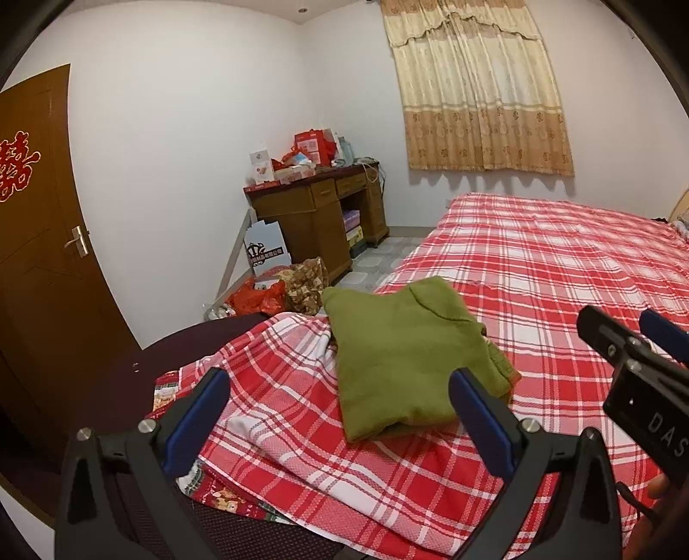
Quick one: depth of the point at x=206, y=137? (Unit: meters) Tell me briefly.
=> That's 1.33 m.
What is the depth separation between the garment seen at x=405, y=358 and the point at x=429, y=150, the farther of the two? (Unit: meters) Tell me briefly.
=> 1.65 m.
